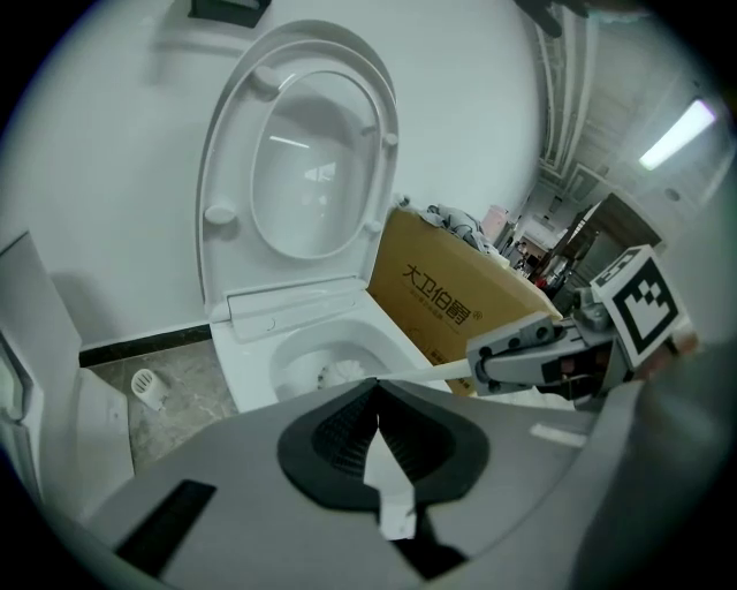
Operator: What distance is the surface at (238, 172) from the camera at, in cm?
Robot: 17.2
Operator: what depth is the surface at (294, 316) at
(Unit: cm)
Robot: 32.2
Operator: how far apart the surface at (238, 172) and the surface at (344, 292)
(Unit: cm)
Robot: 31.9
Operator: distance from camera to the surface at (513, 196), in cm?
Robot: 190.3
Operator: Which one is more in the foreground, the surface at (212, 297) or the surface at (321, 271)?
Robot: surface at (212, 297)
Operator: What's the distance to the surface at (344, 292) from the camera position, in cm?
Robot: 42.3
Operator: Work out how far the surface at (243, 175) is from the camera's viewpoint. (Unit: cm)
Robot: 17.7
Operator: I'm wondering how far the surface at (513, 196) is from the surface at (212, 297). (Unit: cm)
Robot: 320.2
